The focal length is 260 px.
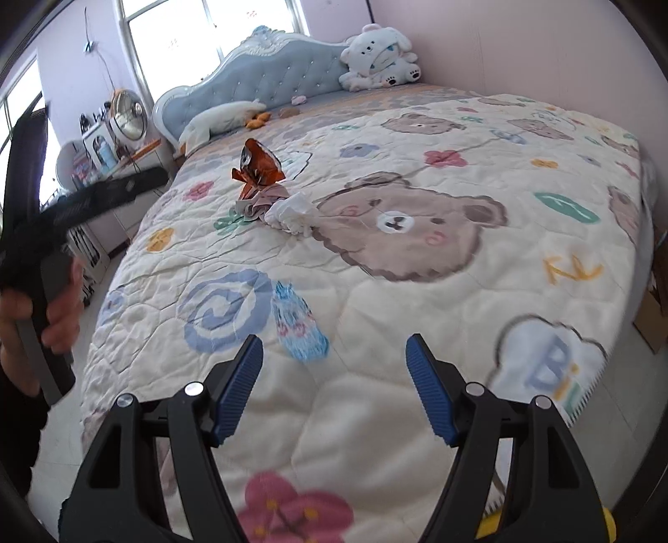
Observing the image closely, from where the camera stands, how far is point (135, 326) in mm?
234

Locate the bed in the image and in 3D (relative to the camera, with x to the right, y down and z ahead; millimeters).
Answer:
(542, 233), at (231, -42, 215)

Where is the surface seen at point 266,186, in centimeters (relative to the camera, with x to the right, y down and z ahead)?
(-10.2, -12.6, 35.9)

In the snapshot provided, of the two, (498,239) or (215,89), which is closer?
(498,239)

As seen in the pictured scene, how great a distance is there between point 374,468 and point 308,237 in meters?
0.240

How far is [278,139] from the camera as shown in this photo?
828mm

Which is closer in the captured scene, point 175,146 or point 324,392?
point 324,392

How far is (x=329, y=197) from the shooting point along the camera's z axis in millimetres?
353

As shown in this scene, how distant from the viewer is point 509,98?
0.867 m

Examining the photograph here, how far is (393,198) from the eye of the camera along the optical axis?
12.59 inches

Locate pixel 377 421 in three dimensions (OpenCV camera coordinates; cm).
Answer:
(2.6, 9.5, 14.1)

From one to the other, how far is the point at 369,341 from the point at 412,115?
29.14 inches

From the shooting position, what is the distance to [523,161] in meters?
0.349

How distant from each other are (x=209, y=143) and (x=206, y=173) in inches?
37.68

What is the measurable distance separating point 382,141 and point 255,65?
1.747m

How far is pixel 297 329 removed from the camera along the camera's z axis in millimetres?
191

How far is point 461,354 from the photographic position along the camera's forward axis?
16.2 centimetres

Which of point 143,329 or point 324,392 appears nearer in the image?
point 324,392

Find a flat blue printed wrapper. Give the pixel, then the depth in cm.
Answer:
(299,326), 19.3 cm
